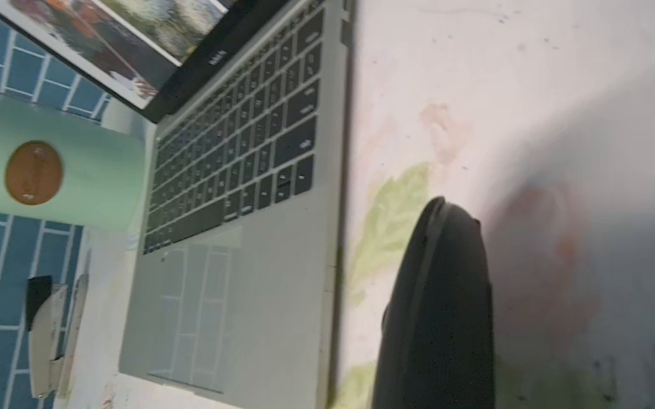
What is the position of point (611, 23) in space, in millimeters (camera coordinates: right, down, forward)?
(77, -46, 105)

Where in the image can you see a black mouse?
[435, 287]

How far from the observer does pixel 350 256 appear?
0.181 meters

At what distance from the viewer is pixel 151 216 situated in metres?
0.426

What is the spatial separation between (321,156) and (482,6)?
0.296 feet

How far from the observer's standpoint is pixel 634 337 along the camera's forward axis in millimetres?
86

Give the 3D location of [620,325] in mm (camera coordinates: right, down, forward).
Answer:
(69, 27, 89)

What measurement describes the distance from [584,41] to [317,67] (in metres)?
0.135

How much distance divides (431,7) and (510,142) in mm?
71

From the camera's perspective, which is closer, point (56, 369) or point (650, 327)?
point (650, 327)

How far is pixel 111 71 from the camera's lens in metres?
0.417

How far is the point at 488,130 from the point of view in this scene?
0.134 meters

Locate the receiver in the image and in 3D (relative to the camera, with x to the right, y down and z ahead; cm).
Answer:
(342,30), at (0.9, -7.7, 20.9)

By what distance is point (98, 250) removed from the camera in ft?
2.159

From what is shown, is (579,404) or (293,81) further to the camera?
(293,81)

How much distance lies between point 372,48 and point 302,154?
5.8 centimetres

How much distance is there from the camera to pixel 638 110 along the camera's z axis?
95 mm

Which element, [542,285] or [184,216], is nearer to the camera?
[542,285]

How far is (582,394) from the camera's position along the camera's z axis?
0.094 metres
